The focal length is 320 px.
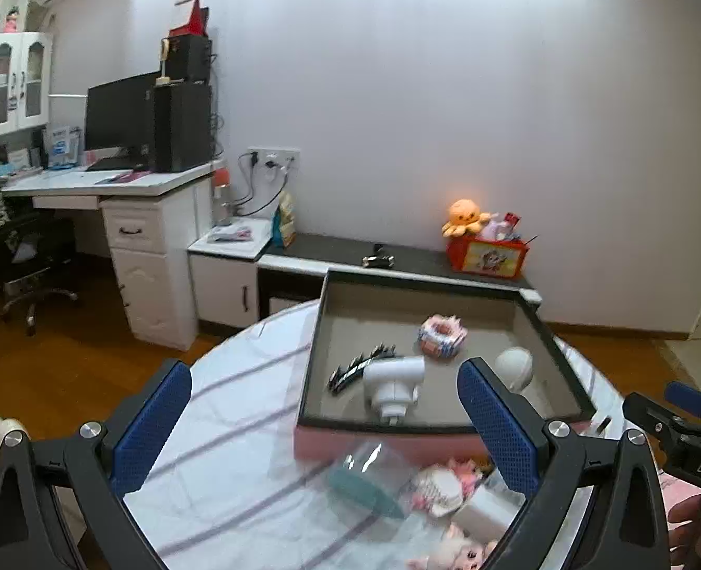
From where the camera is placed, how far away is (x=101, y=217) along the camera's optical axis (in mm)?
1563

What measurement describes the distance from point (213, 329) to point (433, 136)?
4.316 ft

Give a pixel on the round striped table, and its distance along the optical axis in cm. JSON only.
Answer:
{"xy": [235, 488], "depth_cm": 20.1}

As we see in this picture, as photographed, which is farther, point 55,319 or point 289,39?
point 55,319

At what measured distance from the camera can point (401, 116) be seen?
4.081 ft

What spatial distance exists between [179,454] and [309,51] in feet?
4.794

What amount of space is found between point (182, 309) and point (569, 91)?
81.38 inches

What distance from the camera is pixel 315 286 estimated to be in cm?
124.1

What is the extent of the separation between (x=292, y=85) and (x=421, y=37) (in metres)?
0.616

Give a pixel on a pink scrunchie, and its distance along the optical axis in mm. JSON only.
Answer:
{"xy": [442, 335], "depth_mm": 376}

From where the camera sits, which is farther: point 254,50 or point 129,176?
point 254,50

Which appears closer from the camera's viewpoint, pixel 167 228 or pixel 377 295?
pixel 377 295

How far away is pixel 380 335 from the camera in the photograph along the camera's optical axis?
1.294 ft

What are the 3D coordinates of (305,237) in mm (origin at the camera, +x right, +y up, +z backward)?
(-209, 222, -1479)

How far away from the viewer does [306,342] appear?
1.228 feet

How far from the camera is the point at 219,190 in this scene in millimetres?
1302

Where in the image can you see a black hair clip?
[358, 366]

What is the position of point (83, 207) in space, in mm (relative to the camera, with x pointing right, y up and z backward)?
(-1059, 298, -929)

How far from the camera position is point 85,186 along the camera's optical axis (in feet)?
2.950

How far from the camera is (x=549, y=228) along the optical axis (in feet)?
4.665
